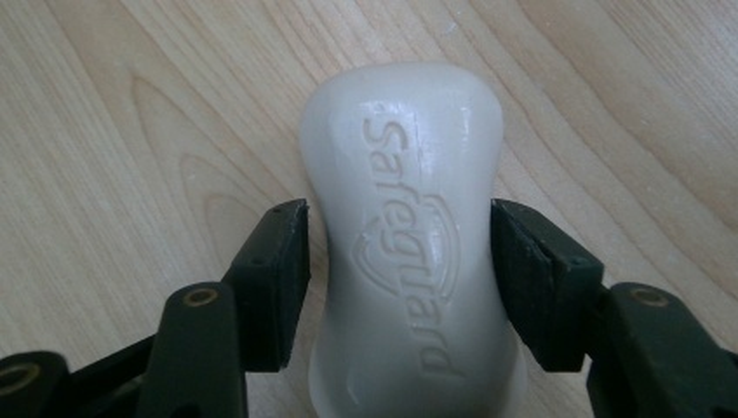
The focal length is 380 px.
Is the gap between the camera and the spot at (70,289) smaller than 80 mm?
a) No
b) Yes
a
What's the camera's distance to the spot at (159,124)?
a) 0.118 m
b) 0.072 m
a
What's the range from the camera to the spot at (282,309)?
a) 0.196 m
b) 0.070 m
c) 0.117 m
b
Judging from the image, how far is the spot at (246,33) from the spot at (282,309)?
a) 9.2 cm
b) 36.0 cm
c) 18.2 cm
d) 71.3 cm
a
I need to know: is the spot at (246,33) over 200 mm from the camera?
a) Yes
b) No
b
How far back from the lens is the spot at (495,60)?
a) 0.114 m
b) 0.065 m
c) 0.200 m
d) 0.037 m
a
